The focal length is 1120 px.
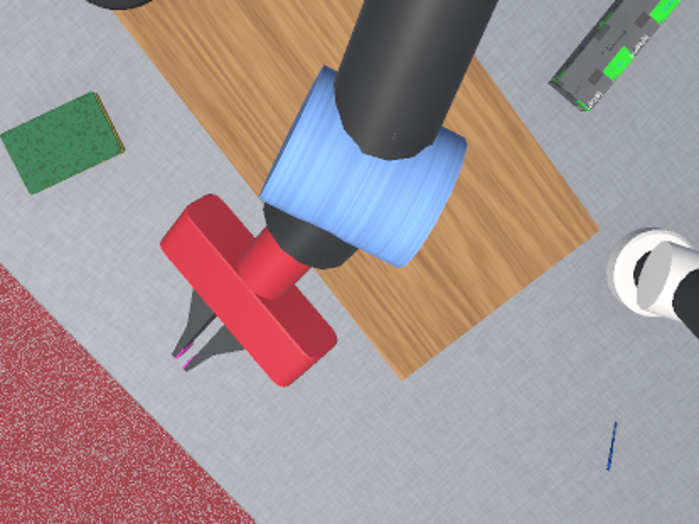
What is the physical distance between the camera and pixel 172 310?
1242 millimetres

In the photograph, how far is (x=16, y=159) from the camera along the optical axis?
1175 millimetres

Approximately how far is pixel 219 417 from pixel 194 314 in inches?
15.48

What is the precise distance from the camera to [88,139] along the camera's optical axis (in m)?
1.178

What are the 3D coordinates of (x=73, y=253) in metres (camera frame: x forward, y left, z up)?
(1.226, 0.302, 0.009)

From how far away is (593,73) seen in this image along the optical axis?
1202 mm

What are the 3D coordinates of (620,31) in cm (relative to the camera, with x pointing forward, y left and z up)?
(119.9, -28.7, 24.5)

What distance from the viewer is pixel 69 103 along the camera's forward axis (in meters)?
1.172

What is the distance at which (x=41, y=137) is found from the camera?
117.4cm

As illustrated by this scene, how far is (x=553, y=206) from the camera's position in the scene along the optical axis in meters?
1.258

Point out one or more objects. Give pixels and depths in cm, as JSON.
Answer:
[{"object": "sponge", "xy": [63, 142], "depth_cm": 117.7}, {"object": "box", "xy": [630, 21], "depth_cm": 119.8}]

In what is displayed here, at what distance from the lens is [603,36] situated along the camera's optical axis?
3.930ft
